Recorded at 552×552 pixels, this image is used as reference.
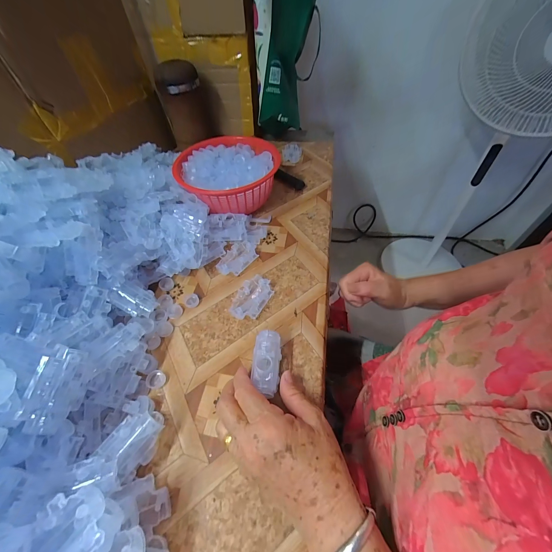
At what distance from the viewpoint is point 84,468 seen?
0.219 m

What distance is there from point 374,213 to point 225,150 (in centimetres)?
110.2

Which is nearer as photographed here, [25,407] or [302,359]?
[25,407]

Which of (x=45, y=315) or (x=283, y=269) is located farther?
(x=283, y=269)

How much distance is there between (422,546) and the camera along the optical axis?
18.6 centimetres

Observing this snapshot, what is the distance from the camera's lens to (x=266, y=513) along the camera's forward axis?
0.770ft

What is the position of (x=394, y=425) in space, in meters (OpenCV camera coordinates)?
(0.121, 0.152, 0.269)

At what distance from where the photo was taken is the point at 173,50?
594mm

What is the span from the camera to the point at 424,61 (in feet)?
2.739

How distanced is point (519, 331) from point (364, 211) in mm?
1310

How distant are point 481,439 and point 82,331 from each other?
368 mm

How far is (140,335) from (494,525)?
0.336 m

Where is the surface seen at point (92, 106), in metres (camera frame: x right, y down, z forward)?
(-0.338, -0.313, 0.480)

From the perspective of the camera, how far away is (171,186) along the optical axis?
448 millimetres

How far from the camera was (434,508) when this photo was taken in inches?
7.47

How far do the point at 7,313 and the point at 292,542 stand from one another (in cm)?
34.0

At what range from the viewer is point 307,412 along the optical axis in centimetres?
24.8

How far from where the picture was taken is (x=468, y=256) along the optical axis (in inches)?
56.11

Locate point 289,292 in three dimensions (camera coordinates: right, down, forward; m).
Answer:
(0.020, 0.024, 0.381)

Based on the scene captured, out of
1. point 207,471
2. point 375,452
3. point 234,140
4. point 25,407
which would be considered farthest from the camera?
point 234,140

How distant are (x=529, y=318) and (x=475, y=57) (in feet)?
2.267

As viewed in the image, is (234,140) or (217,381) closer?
(217,381)

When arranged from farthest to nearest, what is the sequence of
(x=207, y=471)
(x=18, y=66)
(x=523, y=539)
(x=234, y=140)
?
(x=234, y=140), (x=18, y=66), (x=207, y=471), (x=523, y=539)
